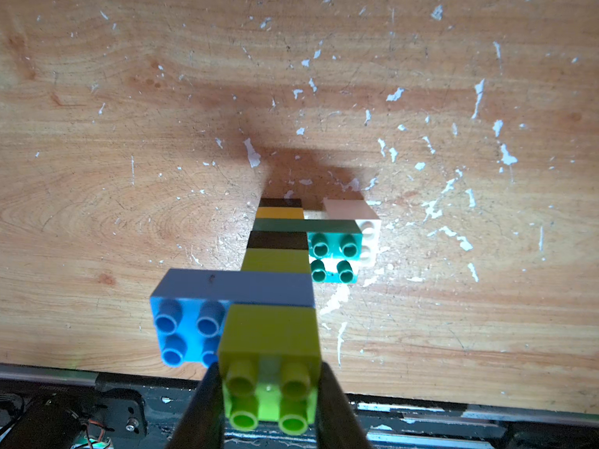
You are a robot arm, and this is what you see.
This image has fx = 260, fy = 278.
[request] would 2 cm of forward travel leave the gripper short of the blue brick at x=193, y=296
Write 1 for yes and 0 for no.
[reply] 0
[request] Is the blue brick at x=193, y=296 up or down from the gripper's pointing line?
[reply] Up.
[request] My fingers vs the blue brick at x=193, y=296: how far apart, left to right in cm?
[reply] Left by 2.5 cm.
